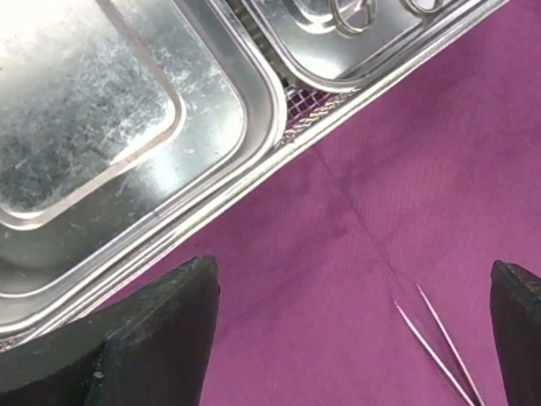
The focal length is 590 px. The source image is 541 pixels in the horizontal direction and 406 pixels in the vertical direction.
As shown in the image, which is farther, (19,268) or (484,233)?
(484,233)

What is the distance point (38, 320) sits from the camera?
0.758 ft

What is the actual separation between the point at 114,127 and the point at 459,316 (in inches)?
8.21

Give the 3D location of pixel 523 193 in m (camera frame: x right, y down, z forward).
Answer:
(0.151, -0.006, 0.334)

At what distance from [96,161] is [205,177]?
49 mm

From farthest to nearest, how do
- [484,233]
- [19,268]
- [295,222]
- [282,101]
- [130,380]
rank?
[484,233], [295,222], [19,268], [282,101], [130,380]

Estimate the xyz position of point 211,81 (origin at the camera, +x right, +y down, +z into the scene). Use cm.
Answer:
(-2.7, -5.9, 29.2)

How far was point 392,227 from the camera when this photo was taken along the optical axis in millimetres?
317

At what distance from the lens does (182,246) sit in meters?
0.29

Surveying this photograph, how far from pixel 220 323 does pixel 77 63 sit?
138 millimetres

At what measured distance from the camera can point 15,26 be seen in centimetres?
27.4

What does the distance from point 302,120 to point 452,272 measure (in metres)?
0.14

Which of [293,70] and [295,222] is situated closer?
[293,70]

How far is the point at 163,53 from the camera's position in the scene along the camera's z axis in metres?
0.29

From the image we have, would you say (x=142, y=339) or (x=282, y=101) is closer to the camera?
(x=142, y=339)

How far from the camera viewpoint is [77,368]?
8.3cm

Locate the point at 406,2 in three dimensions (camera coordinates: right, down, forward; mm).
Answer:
(74, -109, 311)

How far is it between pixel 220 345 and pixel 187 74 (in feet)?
0.43

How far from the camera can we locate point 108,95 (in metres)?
0.28

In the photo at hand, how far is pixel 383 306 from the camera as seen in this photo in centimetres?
31.6

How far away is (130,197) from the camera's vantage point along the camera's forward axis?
0.936 feet

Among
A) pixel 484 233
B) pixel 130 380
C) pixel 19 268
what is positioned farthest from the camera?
pixel 484 233

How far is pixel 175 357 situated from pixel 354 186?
0.21 meters
